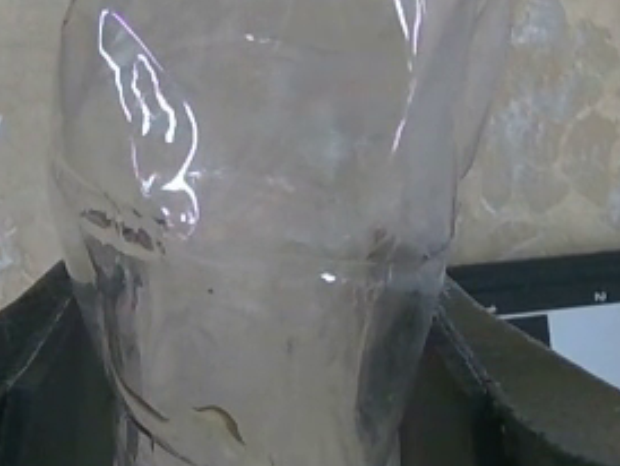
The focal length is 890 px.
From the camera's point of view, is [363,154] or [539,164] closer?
[363,154]

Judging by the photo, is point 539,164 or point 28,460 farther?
point 539,164

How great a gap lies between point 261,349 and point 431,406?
0.085ft

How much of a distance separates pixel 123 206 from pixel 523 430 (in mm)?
41

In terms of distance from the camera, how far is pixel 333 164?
84mm

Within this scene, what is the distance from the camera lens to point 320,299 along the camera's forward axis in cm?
8.7

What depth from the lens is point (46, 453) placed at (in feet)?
0.30

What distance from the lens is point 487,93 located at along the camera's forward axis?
0.29 m

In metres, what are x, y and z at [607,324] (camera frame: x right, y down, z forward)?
(0.089, 0.027, 0.275)

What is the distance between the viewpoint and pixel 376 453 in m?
0.10

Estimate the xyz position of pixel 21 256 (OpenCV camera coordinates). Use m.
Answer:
(-0.083, 0.007, 0.255)

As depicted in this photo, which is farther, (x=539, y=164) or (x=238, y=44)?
(x=539, y=164)

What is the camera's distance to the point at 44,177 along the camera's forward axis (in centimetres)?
25.6

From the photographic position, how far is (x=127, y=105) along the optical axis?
0.09 m

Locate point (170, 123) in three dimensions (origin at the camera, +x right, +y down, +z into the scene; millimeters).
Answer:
(-13, -10, 84)

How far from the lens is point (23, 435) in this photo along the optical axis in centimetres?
8.3

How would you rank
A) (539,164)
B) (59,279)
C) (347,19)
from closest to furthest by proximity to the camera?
(347,19) → (59,279) → (539,164)

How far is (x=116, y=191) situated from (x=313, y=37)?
0.02m

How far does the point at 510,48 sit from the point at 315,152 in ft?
0.73

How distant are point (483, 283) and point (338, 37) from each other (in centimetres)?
19.2

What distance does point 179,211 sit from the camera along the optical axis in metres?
0.08

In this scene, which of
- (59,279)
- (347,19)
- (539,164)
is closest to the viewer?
(347,19)
